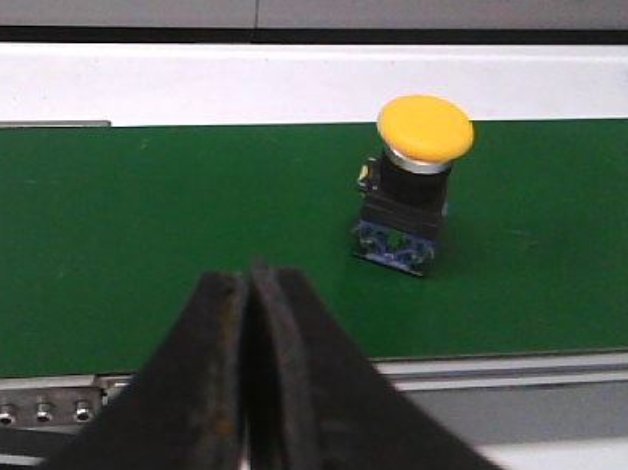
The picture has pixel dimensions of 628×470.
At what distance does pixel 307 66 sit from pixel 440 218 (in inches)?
10.78

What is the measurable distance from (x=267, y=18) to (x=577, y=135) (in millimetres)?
252

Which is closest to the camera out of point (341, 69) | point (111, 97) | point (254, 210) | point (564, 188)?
point (254, 210)

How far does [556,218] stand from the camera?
401 millimetres

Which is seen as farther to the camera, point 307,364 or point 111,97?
point 111,97

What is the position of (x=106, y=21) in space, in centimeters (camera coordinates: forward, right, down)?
(56.7, -15.5, -15.9)

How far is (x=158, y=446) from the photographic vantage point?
0.072 m

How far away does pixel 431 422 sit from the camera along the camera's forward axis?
79 mm

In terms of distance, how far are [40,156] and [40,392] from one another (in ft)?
0.435

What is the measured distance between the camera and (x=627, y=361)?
35.5 centimetres

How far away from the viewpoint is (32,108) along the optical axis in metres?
0.511

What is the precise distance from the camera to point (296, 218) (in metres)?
0.380

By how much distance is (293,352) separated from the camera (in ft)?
0.305

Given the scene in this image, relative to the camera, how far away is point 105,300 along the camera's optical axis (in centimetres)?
33.3

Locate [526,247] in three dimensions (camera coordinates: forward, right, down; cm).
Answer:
(38.4, 9.9, 0.5)

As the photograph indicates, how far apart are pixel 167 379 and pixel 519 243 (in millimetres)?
321

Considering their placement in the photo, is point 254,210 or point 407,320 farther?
point 254,210

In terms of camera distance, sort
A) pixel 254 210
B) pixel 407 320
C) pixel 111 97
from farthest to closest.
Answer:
1. pixel 111 97
2. pixel 254 210
3. pixel 407 320

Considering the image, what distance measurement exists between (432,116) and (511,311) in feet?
0.309

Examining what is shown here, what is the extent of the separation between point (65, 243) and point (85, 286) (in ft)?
0.089

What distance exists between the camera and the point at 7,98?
51.5 centimetres

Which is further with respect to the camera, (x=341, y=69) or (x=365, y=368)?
(x=341, y=69)

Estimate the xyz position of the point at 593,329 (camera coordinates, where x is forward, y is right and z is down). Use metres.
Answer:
(0.357, 0.118, 0.039)
